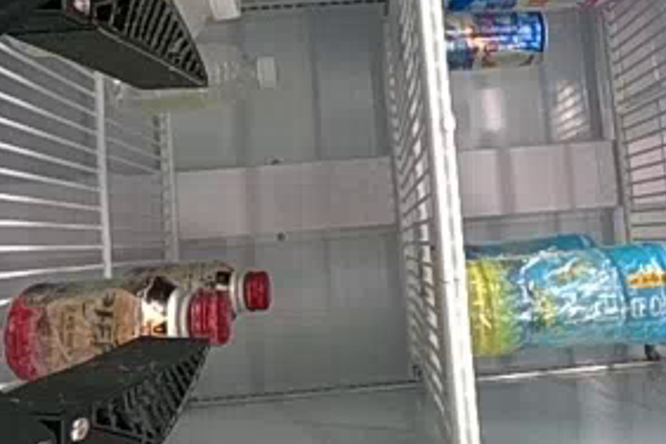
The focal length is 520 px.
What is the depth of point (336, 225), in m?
0.625
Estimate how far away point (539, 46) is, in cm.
47.9
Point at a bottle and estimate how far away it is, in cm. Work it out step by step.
Position in the image: (598, 296)
Edge pixels: (605, 249), (612, 343)
Size in pixels = √((612 - 605)² + (343 - 249)²) = 94 px
True size ≈ 6.3 cm
Distance from the camera = focal length · true size / size in pixels = 520 · 6.3 / 94 = 34.9 cm
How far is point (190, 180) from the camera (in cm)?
62.4
